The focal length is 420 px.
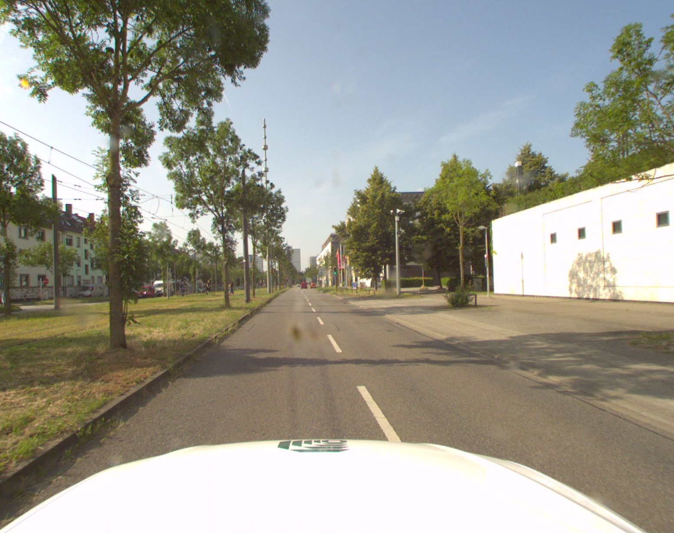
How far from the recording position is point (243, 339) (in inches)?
434

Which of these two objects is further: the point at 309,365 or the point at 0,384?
the point at 309,365

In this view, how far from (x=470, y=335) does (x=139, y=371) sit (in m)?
8.41

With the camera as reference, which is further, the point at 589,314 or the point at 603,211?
the point at 603,211

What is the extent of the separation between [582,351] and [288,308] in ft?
54.2

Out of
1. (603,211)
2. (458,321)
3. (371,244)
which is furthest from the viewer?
(371,244)

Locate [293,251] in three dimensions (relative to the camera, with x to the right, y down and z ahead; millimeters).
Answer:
(-7855, -2643, 74096)

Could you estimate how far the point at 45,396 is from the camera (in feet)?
16.1

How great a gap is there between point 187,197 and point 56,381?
14113mm

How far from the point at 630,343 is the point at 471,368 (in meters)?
4.16

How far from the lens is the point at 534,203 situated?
2804cm

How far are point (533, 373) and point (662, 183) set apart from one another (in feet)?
50.9

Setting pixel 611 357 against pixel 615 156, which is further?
pixel 615 156

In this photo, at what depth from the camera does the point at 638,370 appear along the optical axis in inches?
270

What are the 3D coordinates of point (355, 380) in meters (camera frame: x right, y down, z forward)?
(0.25, 1.71, 6.40)

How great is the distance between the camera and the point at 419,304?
24962mm

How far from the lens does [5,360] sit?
7.44 metres

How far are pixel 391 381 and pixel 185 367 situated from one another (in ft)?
12.2

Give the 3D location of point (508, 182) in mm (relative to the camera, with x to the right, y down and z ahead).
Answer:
(15508, -7556, 40229)

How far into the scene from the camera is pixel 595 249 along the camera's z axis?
22.0m

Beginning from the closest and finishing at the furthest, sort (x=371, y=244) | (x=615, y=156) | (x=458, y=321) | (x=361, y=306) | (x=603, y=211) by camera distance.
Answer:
(x=615, y=156)
(x=458, y=321)
(x=603, y=211)
(x=361, y=306)
(x=371, y=244)

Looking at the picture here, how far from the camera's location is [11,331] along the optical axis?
12.9 metres

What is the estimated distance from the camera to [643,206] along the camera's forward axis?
19068 mm
